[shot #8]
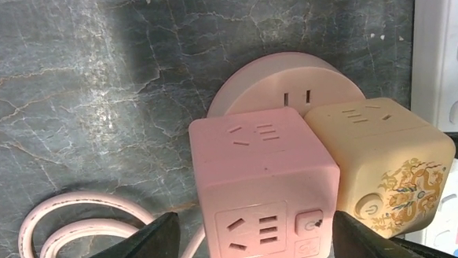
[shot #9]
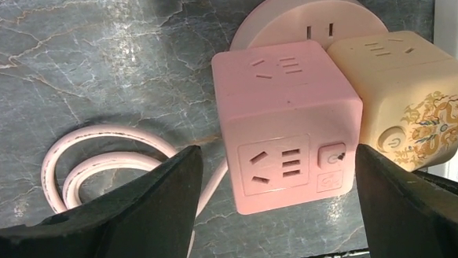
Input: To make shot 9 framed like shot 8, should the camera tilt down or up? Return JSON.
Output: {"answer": "up"}
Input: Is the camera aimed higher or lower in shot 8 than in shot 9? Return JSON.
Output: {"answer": "higher"}
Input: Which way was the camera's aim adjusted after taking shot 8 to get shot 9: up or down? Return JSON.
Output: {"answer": "down"}
